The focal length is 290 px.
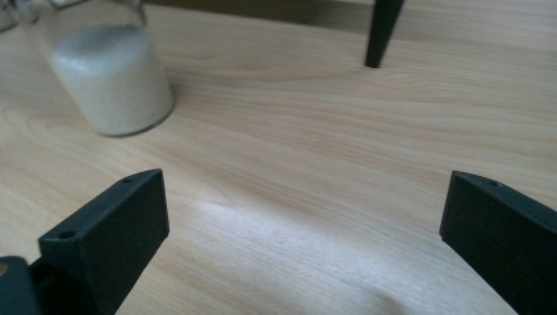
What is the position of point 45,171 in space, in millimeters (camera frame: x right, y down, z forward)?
(-170, 10, 206)

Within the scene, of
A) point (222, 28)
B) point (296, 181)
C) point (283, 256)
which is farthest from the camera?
point (222, 28)

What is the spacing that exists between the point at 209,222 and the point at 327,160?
89 mm

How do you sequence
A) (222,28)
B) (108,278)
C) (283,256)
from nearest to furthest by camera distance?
(108,278) < (283,256) < (222,28)

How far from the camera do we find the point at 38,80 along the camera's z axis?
30.1 centimetres

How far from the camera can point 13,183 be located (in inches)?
7.86

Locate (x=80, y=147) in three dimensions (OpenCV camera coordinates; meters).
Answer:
(-0.155, -0.008, 0.223)

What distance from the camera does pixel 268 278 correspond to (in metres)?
0.145

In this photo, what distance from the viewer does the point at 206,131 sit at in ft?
0.750

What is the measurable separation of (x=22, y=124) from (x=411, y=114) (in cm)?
33.2

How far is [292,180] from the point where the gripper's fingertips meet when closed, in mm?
77

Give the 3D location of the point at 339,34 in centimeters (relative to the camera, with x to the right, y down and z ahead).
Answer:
(7.3, -14.6, 33.9)

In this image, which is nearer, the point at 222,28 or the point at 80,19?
the point at 80,19

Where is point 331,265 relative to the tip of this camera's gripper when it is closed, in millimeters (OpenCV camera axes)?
(19, 50, 37)

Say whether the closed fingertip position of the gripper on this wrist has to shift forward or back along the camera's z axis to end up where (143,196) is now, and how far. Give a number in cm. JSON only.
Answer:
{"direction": "back", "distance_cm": 3.6}

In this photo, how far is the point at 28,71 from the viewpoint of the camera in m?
0.316

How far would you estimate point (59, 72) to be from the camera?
0.191 metres

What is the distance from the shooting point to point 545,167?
186 millimetres

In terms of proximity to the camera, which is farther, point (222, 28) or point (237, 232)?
point (222, 28)

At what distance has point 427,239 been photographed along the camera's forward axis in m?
0.156

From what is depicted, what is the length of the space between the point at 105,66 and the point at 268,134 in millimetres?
121

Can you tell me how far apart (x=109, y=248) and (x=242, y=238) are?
10.5 centimetres

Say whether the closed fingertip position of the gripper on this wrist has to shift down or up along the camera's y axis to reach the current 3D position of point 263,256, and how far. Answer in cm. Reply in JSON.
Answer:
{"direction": "down", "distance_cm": 4.7}

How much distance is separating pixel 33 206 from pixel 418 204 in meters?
0.245

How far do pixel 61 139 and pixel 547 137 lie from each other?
373 millimetres

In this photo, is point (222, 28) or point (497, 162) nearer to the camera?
point (497, 162)

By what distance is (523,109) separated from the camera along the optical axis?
0.748ft
